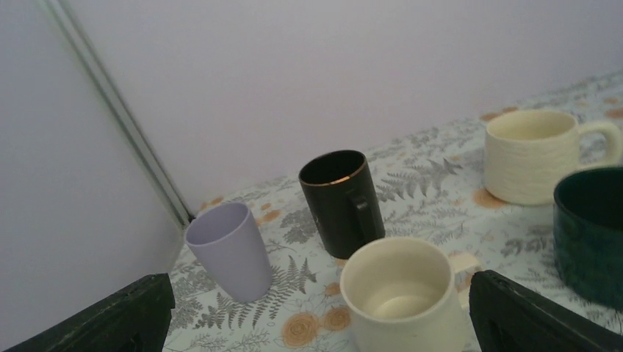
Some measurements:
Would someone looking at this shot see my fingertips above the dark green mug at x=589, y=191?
No
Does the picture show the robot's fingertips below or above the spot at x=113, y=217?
Below
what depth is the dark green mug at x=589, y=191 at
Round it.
11 in
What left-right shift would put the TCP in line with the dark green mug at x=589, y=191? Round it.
Right by 9 in
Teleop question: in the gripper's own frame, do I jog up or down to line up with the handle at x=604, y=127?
Down
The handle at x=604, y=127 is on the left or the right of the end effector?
Right
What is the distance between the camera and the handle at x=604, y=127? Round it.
14 in
